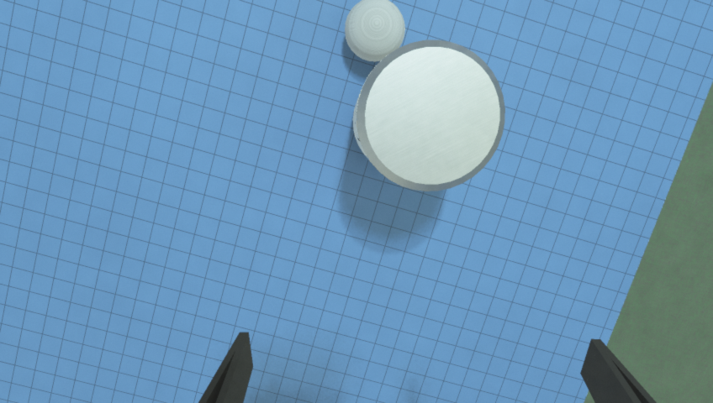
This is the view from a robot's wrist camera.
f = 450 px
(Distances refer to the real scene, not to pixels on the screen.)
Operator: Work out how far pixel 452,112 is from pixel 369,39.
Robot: approximately 9.5 cm
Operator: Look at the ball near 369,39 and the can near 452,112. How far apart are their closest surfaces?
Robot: approximately 0.7 cm
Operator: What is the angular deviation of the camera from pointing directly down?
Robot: approximately 9°
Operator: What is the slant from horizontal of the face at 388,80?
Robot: approximately 0°
